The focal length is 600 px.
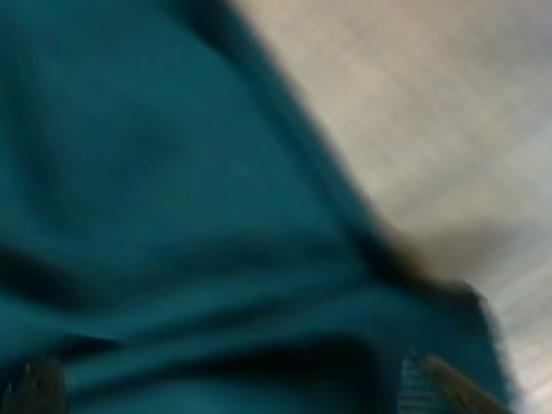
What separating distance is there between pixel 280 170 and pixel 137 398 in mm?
100

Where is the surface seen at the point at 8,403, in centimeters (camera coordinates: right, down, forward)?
(-3.3, 2.4, 7.3)

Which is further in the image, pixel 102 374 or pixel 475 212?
pixel 102 374

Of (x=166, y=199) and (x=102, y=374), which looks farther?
(x=102, y=374)

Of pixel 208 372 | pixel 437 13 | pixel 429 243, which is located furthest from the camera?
pixel 208 372

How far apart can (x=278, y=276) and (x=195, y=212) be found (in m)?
0.034

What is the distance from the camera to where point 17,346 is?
0.224m

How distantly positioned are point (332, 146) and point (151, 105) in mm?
59

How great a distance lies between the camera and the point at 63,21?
18.5 cm

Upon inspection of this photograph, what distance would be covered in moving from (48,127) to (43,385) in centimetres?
13.2

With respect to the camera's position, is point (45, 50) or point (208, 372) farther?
point (208, 372)

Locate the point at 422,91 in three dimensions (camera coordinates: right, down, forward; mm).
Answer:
(43, -34, 176)

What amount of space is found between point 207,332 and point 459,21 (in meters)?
0.128

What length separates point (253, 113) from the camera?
184 mm

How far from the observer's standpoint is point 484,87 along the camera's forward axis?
173 millimetres

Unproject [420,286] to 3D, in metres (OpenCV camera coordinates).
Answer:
(0.045, 0.025, 0.194)

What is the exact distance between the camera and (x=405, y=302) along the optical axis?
19.3cm

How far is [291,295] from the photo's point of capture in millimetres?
198

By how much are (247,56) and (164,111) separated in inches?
1.27

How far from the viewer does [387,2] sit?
0.170 metres

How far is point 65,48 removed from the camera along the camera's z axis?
18.8 centimetres

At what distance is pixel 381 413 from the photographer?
204mm

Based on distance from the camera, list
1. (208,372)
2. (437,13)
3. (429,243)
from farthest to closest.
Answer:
(208,372)
(429,243)
(437,13)
